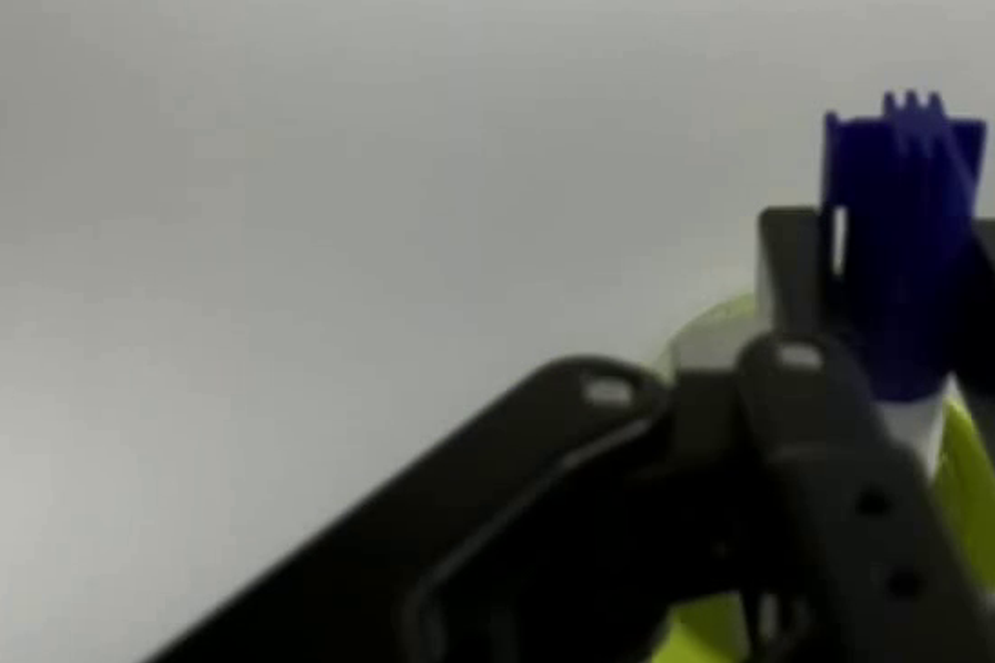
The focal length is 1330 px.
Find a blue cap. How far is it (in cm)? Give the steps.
Location: (897, 155)
Edge pixels: (892, 401), (906, 94)
Size in pixels = √((906 - 892)² + (401 - 94)²) = 307 px
Real size ≈ 3.8 cm
Depth = focal length × real size / size in pixels = 1330 × 3.8 / 307 = 16.5 cm
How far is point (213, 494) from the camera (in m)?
0.379
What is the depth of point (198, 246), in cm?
37.6
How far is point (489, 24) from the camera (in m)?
0.370
